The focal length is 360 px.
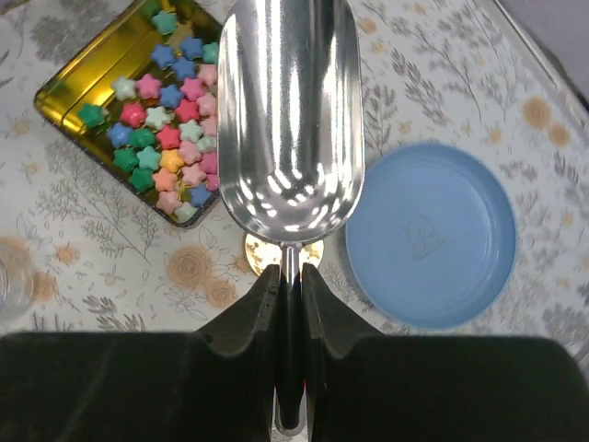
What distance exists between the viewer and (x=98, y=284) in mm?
352

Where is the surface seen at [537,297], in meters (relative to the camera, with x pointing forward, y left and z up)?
(0.426, -0.289, -0.087)

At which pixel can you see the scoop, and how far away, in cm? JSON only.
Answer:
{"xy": [287, 121], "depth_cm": 13.6}

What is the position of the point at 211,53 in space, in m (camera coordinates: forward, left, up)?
(0.367, 0.085, 0.175)

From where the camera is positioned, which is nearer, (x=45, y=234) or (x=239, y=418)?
(x=239, y=418)

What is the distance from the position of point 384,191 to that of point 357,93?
0.265 meters

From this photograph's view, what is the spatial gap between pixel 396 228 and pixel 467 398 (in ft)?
1.246

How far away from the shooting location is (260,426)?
76mm

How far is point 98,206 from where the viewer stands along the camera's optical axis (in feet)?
1.171

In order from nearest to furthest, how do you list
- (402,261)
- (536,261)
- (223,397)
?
1. (223,397)
2. (402,261)
3. (536,261)

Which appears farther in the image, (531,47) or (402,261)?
(531,47)

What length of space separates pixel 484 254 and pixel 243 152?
36.7cm

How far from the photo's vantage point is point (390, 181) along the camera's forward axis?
1.309 feet

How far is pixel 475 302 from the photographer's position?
39.6cm

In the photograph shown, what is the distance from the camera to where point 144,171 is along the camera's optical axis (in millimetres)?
346

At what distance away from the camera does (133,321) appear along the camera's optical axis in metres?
0.355

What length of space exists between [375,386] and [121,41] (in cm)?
40.1

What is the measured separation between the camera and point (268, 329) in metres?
0.085
